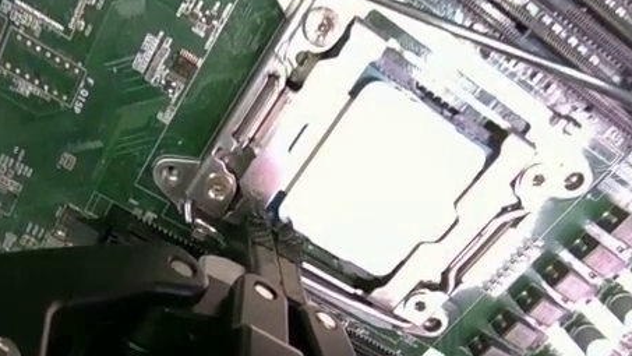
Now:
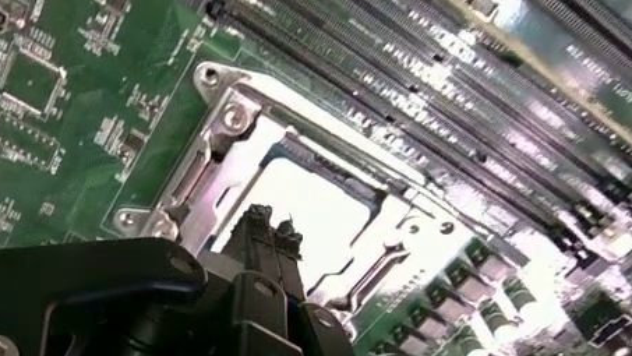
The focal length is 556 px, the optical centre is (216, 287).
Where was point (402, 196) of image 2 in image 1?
[524, 137]
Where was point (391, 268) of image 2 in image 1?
[502, 234]
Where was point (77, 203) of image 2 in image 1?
[106, 152]
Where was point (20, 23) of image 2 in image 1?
out of view
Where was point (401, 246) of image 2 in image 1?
[518, 204]
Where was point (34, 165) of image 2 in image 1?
[52, 101]
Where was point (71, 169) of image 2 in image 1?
[101, 106]
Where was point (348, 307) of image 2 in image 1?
[442, 287]
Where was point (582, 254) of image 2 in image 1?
out of view
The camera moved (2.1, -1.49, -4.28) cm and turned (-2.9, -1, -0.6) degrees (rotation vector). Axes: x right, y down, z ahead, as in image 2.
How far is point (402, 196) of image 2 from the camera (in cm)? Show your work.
In image 1: (524, 137)
Lens distortion: small
With the camera's turn undone = (524, 137) rotated by (2.9, 1, 0.6) degrees = (543, 108)
Disparity in x = 543 - 402 = 141 px
Pixels from centre = 543 - 216 = 327 px
Depth = (focal length × move right - pixels from centre × move ahead) / disparity = (556 × 2.1 - 327 × (-4.28)) / 141 = (1167.6 - (-1399.56)) / 141 = 2567.16 / 141 = 18.2 cm
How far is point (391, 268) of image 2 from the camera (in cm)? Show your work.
In image 1: (502, 234)
Lens distortion: small
With the camera's turn undone = (502, 234) rotated by (2.9, 1, 0.6) degrees = (517, 208)
Disparity in x = 517 - 391 = 126 px
Pixels from centre = 517 - 216 = 301 px
Depth = (focal length × move right - pixels from centre × move ahead) / disparity = (556 × 2.1 - 301 × (-4.28)) / 126 = (1167.6 - (-1288.28)) / 126 = 2455.88 / 126 = 19.5 cm
